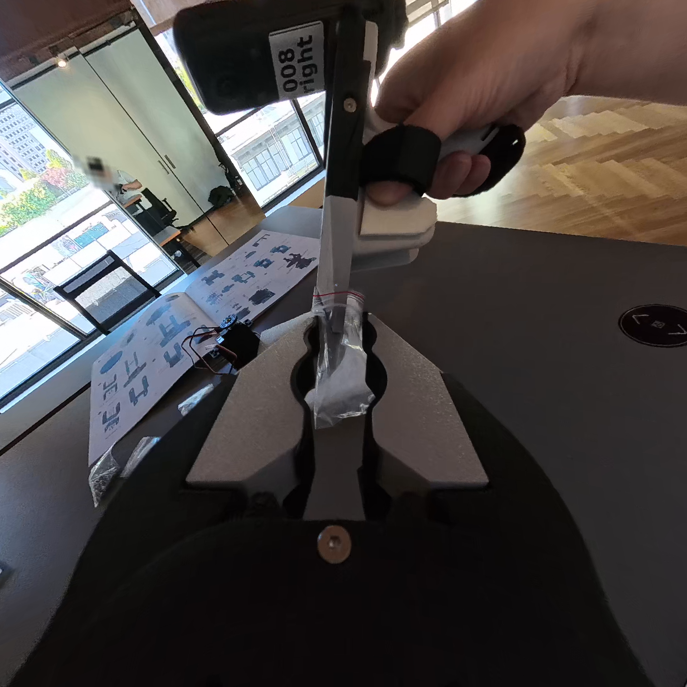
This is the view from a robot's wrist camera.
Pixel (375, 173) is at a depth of 13.5 cm.
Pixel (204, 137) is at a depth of 241.3 cm.
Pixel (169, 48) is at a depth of 243.1 cm.
